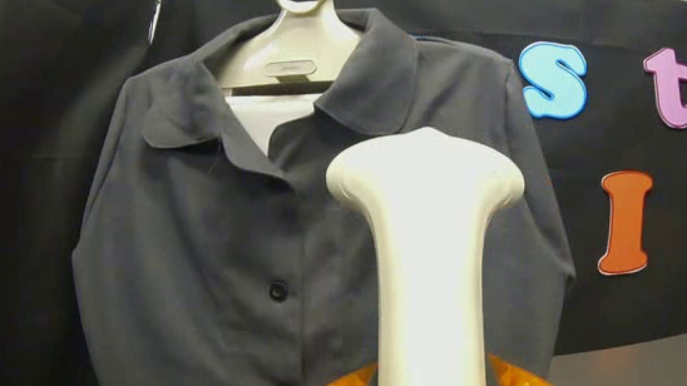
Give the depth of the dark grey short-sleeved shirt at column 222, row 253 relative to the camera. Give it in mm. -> 331 mm
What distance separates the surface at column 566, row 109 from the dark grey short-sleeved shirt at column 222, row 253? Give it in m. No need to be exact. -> 0.97 m
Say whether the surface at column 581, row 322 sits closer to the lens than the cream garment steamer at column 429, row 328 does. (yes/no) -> no
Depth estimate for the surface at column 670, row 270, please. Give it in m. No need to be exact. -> 0.87 m
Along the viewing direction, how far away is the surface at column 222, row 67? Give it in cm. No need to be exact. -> 38 cm
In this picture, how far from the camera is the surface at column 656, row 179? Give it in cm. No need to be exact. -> 90 cm
